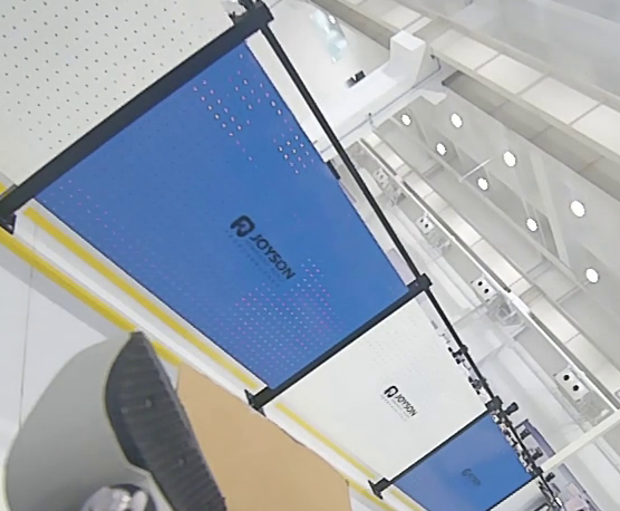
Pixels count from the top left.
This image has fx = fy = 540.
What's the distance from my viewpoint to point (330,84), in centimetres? 1373.7 centimetres
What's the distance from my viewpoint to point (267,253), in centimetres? 253.3 centimetres
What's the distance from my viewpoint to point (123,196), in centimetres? 225.9 centimetres
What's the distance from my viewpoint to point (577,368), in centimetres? 946.9 centimetres
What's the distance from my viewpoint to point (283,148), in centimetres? 231.4 centimetres
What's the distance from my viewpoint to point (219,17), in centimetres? 203.1 centimetres
